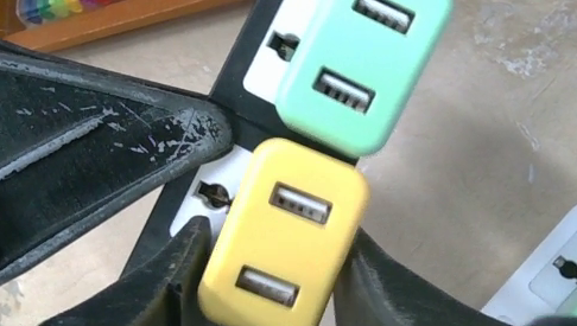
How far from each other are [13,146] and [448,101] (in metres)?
0.218

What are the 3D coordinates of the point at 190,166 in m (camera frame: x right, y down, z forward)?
(-0.028, 0.001, 0.145)

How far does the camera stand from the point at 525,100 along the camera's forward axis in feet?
0.872

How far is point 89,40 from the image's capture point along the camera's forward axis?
366 millimetres

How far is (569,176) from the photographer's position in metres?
0.253

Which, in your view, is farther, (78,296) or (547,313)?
(78,296)

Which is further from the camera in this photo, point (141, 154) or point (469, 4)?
point (469, 4)

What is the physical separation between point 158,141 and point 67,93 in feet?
0.089

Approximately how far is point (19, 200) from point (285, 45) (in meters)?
0.086

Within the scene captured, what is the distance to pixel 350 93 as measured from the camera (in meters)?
0.112

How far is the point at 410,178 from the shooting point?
28.2cm

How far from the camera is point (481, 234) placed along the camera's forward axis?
0.866 feet

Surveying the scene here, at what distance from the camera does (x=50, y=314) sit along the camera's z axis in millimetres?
367

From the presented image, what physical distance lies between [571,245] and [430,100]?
0.341ft

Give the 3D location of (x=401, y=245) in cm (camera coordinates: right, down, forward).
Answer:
(6.1, 4.5, 27.9)

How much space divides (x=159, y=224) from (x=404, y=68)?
86 millimetres

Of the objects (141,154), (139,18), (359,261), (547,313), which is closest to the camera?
(359,261)

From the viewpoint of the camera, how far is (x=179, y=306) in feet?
0.306

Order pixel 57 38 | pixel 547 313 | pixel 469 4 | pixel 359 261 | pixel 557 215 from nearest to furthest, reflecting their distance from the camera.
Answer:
pixel 359 261 → pixel 547 313 → pixel 557 215 → pixel 469 4 → pixel 57 38

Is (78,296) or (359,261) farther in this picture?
(78,296)

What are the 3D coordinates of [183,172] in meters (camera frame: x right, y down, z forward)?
(-0.030, 0.003, 0.146)

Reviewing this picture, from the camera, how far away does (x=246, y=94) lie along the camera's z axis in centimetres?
15.2

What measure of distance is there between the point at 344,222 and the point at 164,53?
28.1 centimetres
